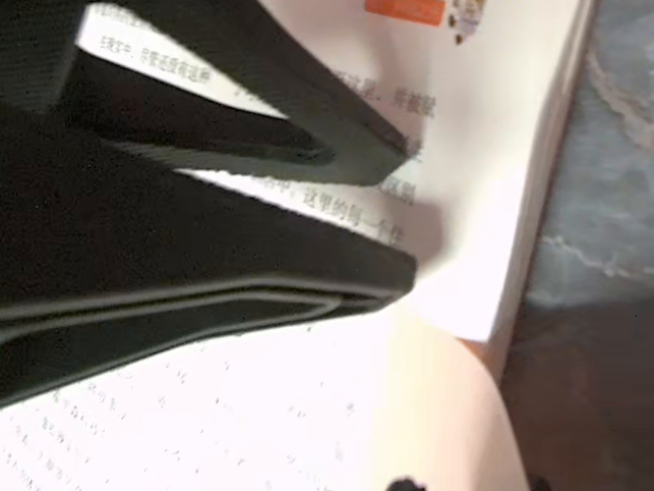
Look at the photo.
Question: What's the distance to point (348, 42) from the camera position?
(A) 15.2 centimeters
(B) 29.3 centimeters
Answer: (A)

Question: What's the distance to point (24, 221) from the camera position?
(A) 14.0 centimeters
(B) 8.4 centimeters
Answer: (B)

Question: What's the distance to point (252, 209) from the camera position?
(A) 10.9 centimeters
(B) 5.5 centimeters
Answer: (A)

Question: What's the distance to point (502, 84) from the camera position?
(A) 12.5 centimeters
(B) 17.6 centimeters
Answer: (A)

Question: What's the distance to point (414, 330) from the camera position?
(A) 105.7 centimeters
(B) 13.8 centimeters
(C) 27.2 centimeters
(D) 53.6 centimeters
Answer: (B)

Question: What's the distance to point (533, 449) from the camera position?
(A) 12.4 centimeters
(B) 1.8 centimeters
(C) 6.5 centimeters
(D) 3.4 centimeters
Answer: (A)

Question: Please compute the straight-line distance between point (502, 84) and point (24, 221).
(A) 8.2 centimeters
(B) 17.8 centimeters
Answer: (A)

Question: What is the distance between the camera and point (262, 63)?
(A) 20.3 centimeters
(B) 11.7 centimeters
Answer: (B)

